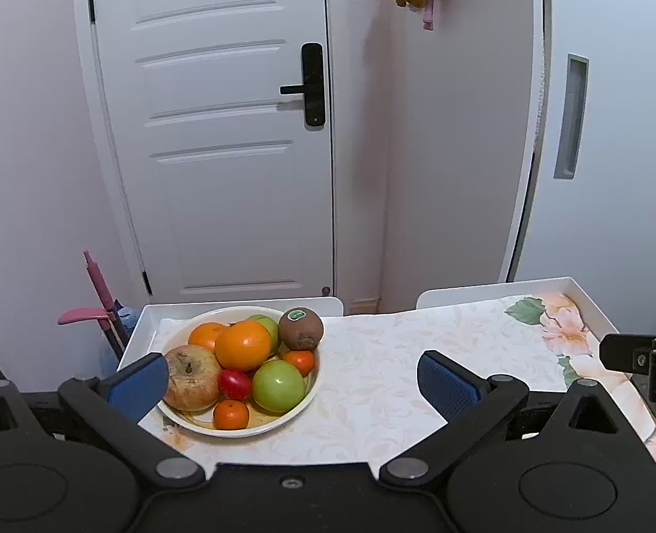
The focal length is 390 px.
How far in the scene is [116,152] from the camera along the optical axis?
119.0cm

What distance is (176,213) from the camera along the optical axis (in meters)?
1.345

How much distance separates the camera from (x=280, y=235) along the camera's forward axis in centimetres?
143.9

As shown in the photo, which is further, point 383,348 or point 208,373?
point 383,348

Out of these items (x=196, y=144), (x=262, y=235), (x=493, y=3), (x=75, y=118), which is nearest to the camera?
(x=493, y=3)

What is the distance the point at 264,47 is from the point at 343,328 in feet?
3.213

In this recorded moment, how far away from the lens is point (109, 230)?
1.272 m

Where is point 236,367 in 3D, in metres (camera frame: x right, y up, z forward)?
(-0.092, -0.103, 0.379)

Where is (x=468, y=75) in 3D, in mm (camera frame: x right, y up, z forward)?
(269, 353, 635)

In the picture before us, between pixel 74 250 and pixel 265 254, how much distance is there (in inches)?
27.82

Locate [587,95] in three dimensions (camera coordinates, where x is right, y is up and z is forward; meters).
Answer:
(0.412, 0.262, 0.468)

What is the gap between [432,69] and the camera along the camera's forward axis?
80.4 centimetres

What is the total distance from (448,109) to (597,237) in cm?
40.1

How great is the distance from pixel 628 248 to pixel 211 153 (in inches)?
48.85

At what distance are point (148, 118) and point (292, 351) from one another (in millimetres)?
1090

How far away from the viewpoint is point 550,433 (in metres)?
0.067

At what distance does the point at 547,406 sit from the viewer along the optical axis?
8.5cm

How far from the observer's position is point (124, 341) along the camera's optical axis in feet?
2.168

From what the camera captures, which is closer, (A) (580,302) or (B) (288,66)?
(A) (580,302)

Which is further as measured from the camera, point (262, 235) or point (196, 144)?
point (262, 235)

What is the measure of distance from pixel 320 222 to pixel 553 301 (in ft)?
3.244

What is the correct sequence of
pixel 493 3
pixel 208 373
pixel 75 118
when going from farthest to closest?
pixel 75 118 → pixel 493 3 → pixel 208 373

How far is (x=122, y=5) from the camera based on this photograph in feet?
3.036
